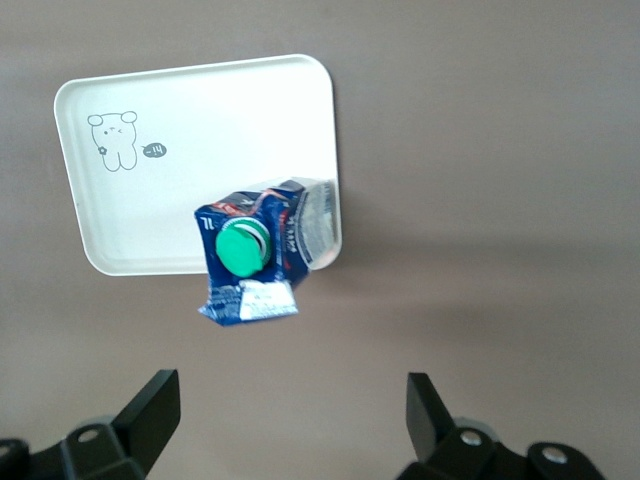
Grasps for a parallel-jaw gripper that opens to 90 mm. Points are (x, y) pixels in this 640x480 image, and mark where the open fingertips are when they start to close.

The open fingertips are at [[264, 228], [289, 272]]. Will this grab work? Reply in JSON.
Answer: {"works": false, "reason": "too_narrow"}

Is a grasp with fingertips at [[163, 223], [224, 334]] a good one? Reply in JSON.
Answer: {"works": false, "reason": "slips"}

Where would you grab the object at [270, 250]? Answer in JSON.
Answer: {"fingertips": [[244, 191], [307, 305]]}

